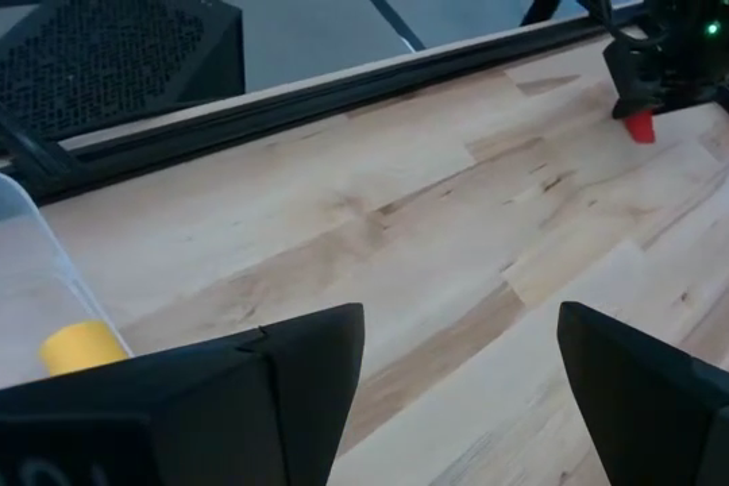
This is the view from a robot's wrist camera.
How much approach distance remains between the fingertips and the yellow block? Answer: 87mm.
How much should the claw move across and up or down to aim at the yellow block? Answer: 178mm left and 64mm down.
